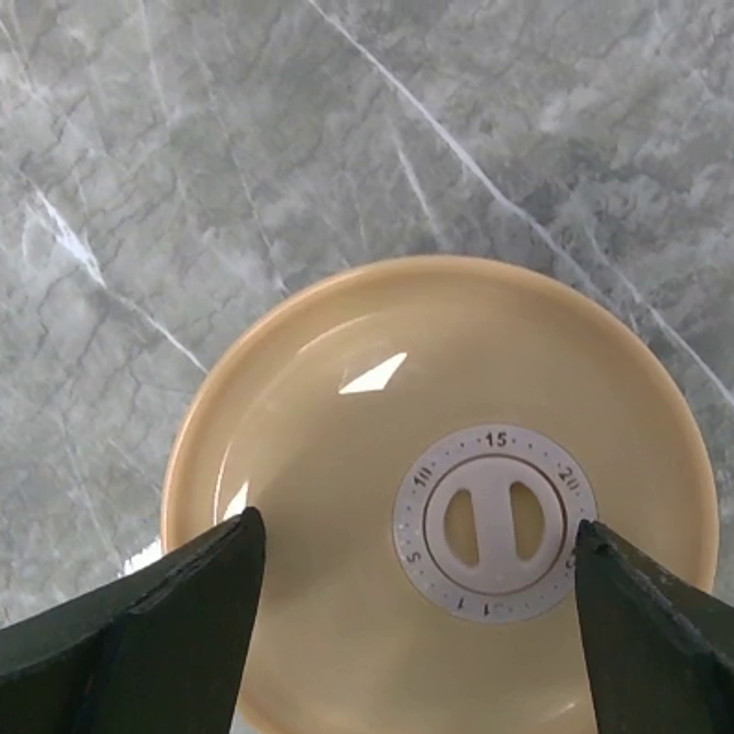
Query: What about the tan lid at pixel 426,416, within 40mm of the jaw tips?
Result: yep
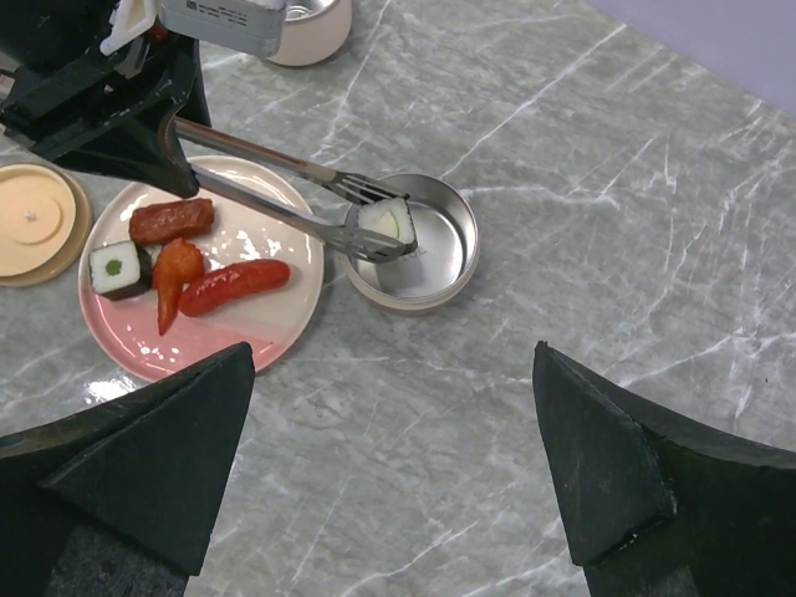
Query: What about the plate at pixel 269,320, within 700mm of the jaw tips?
Result: yep
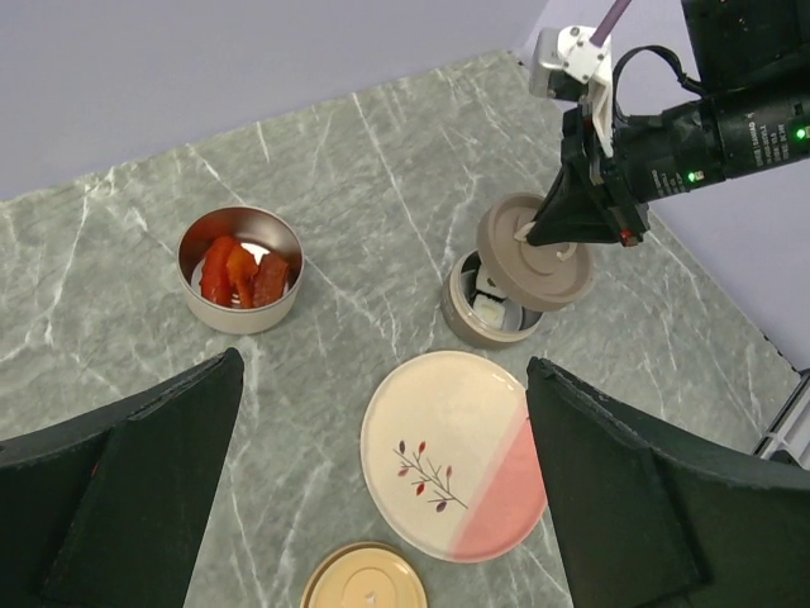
Query: What about the plate at pixel 448,455, within 200mm of the jaw tips?
Result: nope
